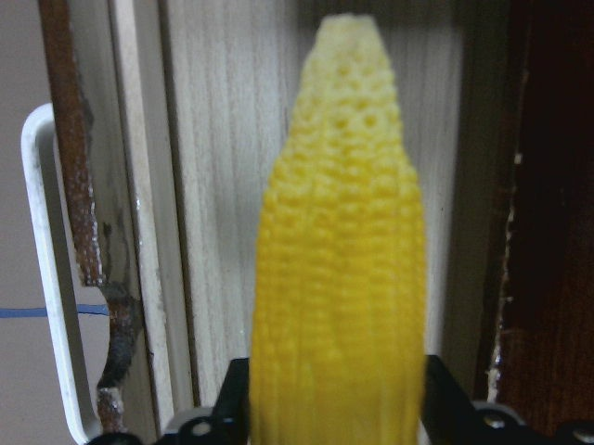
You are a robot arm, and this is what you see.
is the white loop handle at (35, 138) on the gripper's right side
No.
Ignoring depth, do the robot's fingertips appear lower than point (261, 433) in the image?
No.
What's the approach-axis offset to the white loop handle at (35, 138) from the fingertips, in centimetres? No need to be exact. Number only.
2
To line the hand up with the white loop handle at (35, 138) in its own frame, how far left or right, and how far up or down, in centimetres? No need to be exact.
left by 12, up by 9
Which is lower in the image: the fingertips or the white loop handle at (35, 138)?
The fingertips.
